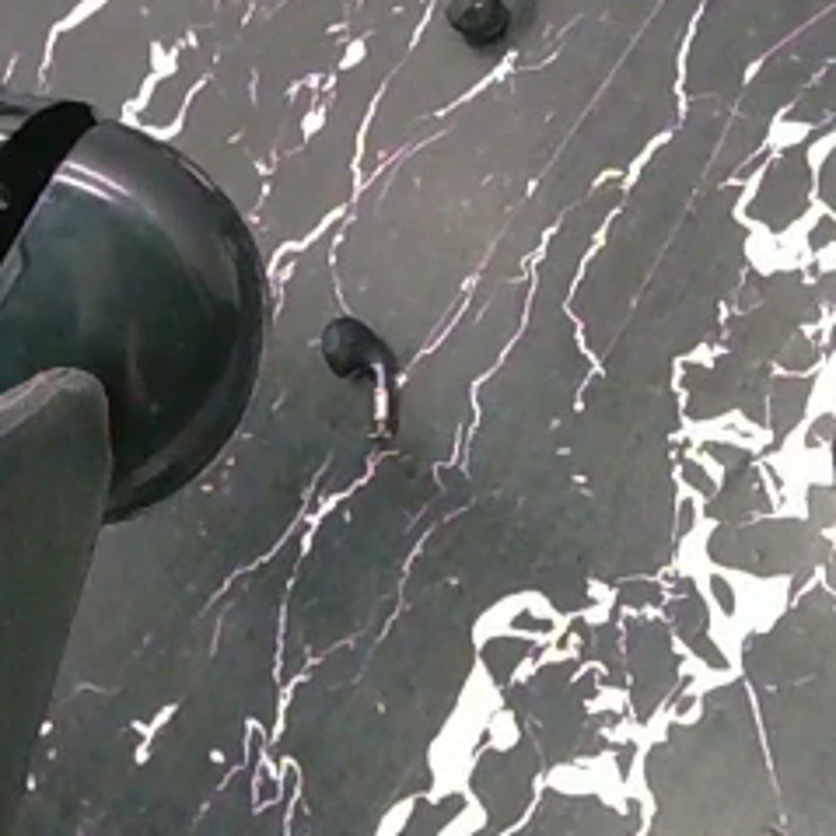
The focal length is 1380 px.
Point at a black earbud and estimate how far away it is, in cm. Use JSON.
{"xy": [351, 348], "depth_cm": 34.3}
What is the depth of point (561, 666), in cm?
31.4
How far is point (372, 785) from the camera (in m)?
0.319
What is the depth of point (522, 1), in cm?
37.4
